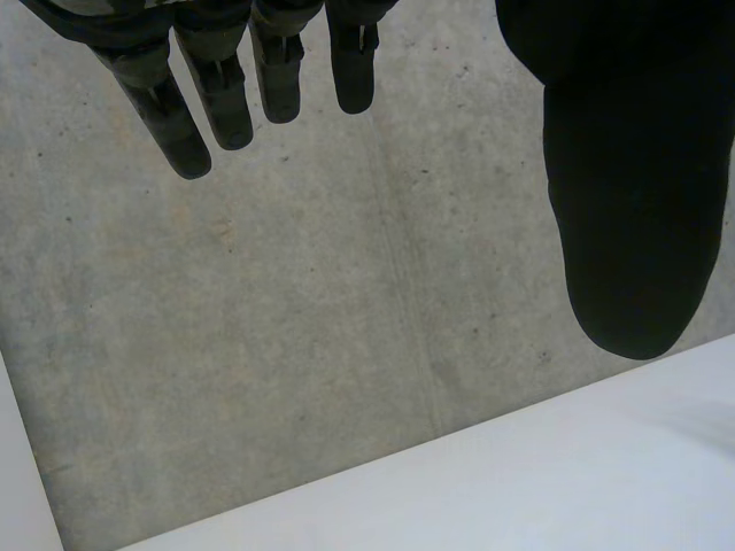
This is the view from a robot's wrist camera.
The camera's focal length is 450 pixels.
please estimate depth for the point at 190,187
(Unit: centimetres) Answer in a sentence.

Relative to the camera, the point at 190,187 sits at a depth of 64.8 cm.

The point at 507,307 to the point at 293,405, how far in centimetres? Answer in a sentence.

The straight-line distance between the point at 507,307 and the point at 293,405 is 38.5 cm.

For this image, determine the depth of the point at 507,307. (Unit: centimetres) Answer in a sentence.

The camera sees the point at 507,307 at a depth of 76.0 cm.

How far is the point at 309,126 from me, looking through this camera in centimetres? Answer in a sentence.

In camera coordinates, the point at 309,126 has a depth of 68.2 cm.

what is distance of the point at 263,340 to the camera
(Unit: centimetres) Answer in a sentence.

The photo places the point at 263,340 at a depth of 67.7 cm.

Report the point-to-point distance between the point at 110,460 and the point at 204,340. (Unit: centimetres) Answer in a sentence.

The distance of the point at 110,460 from the point at 204,340 is about 21.4 cm.

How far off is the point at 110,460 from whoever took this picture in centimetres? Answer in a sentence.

From the look of it, the point at 110,460 is 63.8 cm from the camera.

